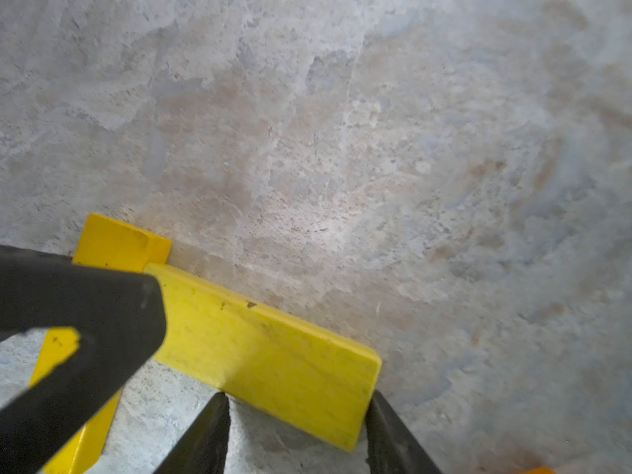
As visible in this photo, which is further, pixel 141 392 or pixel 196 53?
pixel 196 53

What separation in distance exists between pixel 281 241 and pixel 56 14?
0.558 feet

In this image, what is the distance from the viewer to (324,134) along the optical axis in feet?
0.386

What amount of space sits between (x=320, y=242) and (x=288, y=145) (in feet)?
0.139

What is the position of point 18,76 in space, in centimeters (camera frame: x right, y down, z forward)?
(-16.0, -8.1, 13.3)

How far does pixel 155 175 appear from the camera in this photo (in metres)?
0.120

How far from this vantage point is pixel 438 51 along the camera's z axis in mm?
119

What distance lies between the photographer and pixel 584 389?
0.323 ft

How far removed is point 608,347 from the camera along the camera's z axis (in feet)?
0.329

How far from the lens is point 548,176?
0.110m

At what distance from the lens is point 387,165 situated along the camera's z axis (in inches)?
4.48

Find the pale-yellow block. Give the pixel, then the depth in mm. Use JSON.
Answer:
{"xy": [266, 349], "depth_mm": 86}

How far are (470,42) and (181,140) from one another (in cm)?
13.0

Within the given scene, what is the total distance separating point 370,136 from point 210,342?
0.098 metres

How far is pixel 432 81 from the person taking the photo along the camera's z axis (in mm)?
118

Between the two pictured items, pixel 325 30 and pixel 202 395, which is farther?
pixel 325 30

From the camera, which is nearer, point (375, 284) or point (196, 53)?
point (375, 284)

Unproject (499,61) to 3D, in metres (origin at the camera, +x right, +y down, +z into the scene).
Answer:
(0.073, -0.065, 0.117)
